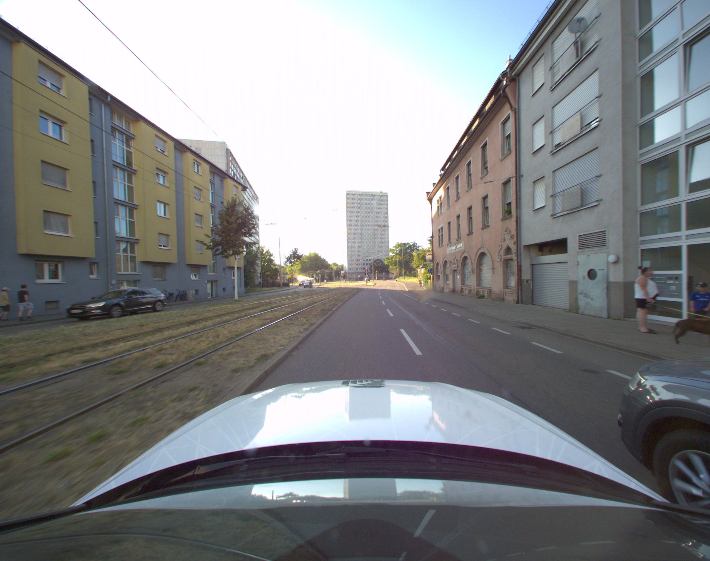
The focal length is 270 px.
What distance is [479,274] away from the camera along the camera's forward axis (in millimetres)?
20190

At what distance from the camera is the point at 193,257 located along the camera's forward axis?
1070 inches

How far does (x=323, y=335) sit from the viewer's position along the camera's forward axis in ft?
25.0

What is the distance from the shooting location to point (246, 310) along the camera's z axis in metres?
12.9

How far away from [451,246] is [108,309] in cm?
2592

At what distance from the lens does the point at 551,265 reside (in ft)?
40.6

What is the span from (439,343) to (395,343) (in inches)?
42.4

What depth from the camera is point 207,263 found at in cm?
2946

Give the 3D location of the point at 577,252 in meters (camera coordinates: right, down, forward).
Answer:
(8.49, -1.02, 10.38)

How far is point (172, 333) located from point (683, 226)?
16.0 m

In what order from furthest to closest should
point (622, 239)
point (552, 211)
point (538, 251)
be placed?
point (538, 251) > point (552, 211) > point (622, 239)

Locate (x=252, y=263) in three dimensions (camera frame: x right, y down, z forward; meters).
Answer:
(-17.34, -2.50, 42.85)

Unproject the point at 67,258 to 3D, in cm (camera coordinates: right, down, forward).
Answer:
(-1822, -126, 1655)

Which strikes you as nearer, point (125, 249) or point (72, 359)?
point (72, 359)

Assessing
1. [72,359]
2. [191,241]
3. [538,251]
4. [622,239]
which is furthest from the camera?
[191,241]

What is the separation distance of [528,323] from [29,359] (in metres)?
12.6

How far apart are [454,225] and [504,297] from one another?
11.1 meters

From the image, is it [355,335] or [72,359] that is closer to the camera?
[72,359]

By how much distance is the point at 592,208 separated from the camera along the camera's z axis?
9.62m

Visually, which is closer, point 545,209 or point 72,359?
point 72,359

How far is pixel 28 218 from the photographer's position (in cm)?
1429

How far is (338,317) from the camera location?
11.6 m

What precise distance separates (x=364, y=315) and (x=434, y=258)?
24385mm
